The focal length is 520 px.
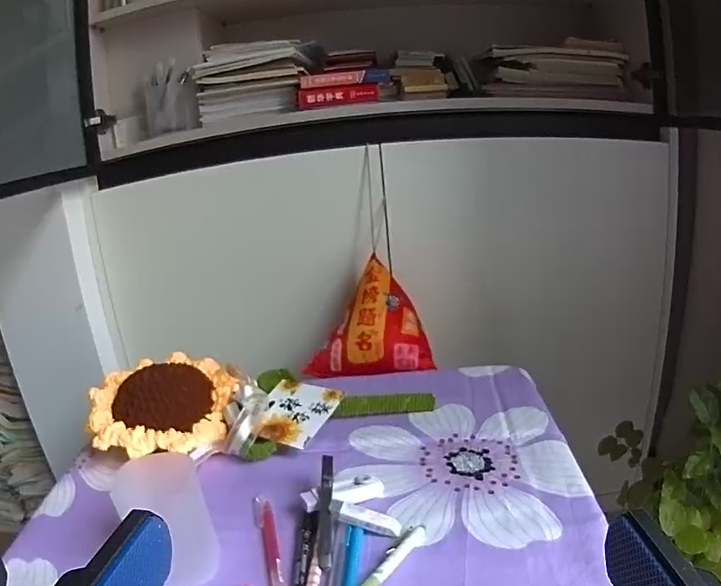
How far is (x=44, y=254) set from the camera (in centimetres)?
80.9

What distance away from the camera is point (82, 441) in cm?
91.7

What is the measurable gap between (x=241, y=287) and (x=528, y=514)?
24.88 inches

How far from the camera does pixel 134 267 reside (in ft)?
2.896

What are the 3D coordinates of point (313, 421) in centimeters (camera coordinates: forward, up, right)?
(56.0, -14.1, -5.2)

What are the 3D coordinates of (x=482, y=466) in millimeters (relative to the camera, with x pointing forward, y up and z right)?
(489, -172, 123)

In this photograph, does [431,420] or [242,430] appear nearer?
[242,430]

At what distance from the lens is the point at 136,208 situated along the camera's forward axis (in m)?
0.851

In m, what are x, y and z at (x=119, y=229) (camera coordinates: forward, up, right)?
(0.861, 0.125, -0.433)

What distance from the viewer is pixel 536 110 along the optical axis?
81.2 centimetres

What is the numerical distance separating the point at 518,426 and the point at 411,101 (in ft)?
1.792

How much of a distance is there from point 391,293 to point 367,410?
0.234 meters

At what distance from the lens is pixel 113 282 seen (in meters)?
0.891

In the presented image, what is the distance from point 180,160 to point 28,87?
342 mm

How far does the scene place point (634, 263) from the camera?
862 millimetres

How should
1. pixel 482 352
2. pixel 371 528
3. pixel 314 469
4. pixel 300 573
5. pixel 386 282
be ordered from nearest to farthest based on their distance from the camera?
pixel 300 573
pixel 371 528
pixel 314 469
pixel 386 282
pixel 482 352

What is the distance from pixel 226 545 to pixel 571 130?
81.1 centimetres

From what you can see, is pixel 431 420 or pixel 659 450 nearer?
pixel 431 420

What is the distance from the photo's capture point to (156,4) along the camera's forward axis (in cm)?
78.0

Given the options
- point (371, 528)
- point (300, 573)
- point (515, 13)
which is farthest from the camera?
point (515, 13)

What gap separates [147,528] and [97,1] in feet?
3.340

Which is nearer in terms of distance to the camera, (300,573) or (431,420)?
(300,573)

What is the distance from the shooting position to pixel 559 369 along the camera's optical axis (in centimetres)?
92.3
